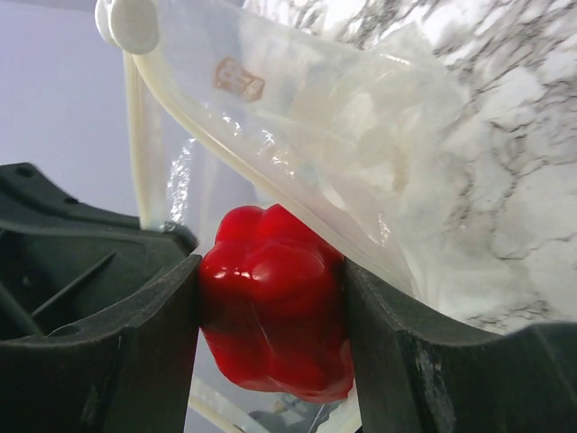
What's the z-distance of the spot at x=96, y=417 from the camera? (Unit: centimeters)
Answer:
6.4 centimeters
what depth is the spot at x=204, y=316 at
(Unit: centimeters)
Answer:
12.7 centimeters
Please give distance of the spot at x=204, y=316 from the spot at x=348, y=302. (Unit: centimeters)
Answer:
5.2 centimeters
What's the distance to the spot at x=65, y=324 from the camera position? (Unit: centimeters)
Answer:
17.0 centimeters
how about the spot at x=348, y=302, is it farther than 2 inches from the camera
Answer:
Yes
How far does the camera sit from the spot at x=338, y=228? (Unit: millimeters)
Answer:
142 millimeters
